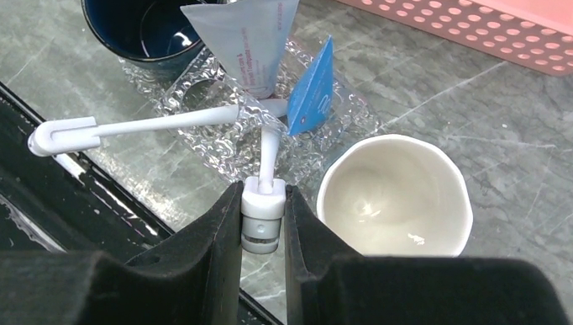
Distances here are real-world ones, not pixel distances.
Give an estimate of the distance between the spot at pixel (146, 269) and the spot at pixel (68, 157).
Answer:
approximately 292 mm
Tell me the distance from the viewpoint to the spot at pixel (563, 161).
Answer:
approximately 316 mm
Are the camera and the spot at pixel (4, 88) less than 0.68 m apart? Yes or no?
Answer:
yes
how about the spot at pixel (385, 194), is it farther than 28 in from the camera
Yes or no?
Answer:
no
